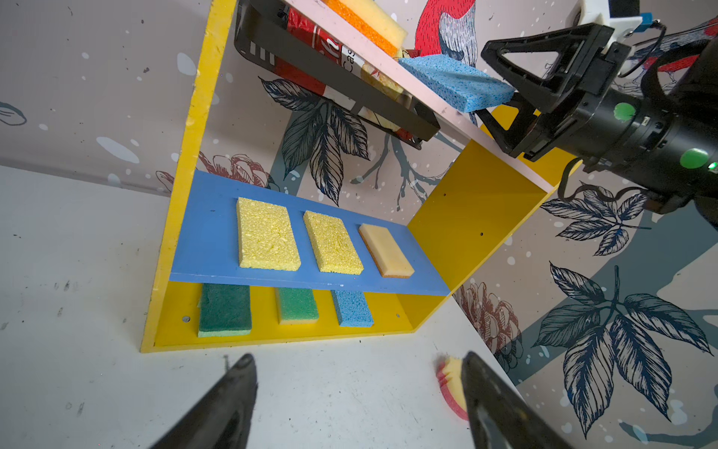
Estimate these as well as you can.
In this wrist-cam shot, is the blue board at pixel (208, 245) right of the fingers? no
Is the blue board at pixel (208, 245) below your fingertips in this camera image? no
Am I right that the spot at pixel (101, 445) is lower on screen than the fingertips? yes
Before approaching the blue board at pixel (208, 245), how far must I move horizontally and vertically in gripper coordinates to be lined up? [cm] 18.3 cm left, 7.8 cm down
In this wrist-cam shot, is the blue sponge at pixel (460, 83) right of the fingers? yes
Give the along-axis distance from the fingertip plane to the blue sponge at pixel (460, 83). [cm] 24.2 cm
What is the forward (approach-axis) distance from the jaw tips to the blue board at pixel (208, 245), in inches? 7.9 in
